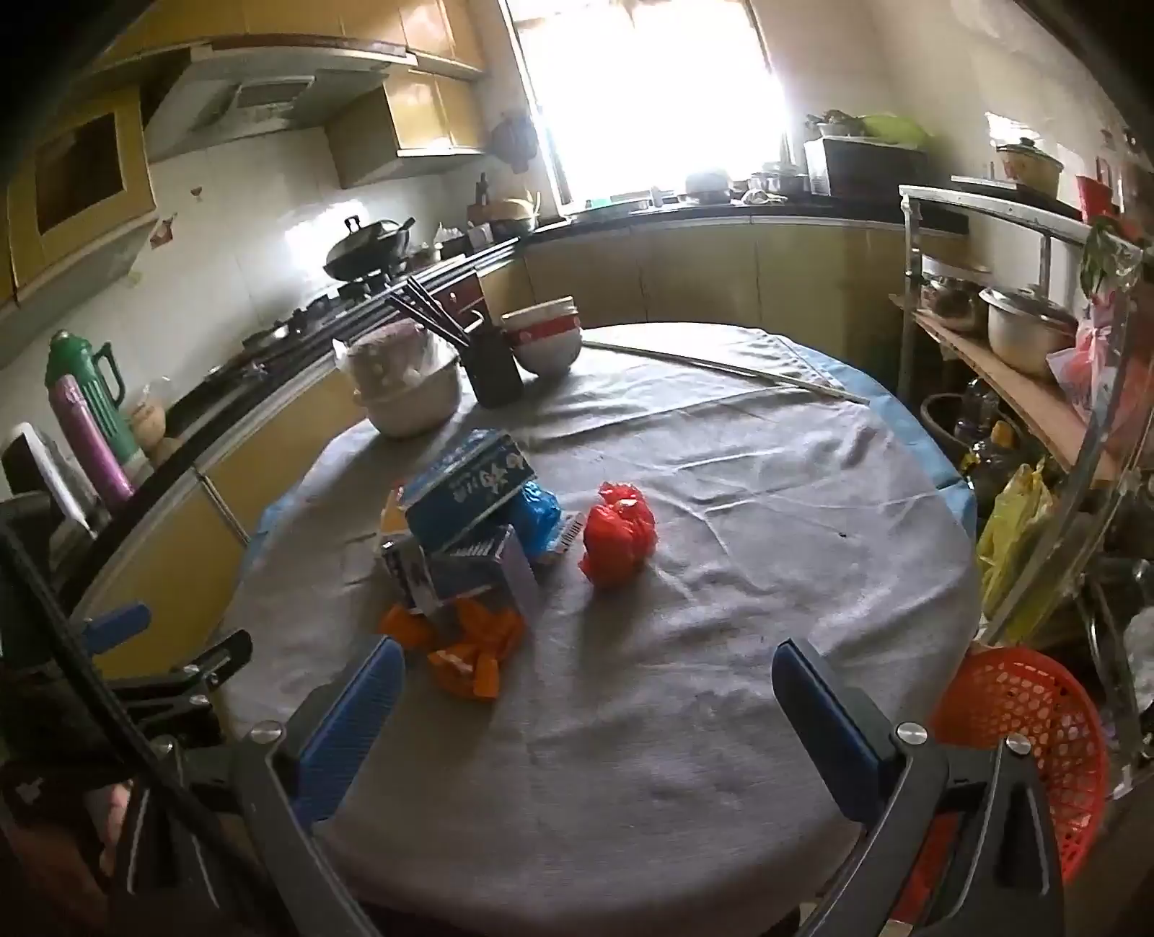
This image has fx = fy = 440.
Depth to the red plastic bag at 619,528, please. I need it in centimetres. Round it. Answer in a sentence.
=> The red plastic bag at 619,528 has a depth from the camera of 31 centimetres.
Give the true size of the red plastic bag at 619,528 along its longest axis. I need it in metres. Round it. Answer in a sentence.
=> Measured end to end, the red plastic bag at 619,528 is approximately 0.08 metres.
